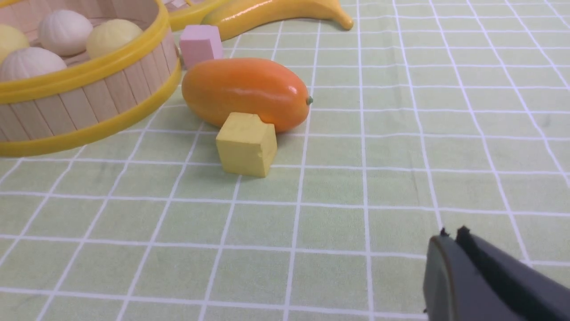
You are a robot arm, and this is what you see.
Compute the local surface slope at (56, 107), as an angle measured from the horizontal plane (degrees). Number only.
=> 89
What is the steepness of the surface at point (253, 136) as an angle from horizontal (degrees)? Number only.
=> 1
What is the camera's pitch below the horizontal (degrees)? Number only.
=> 43
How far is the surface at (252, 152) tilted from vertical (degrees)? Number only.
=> 3
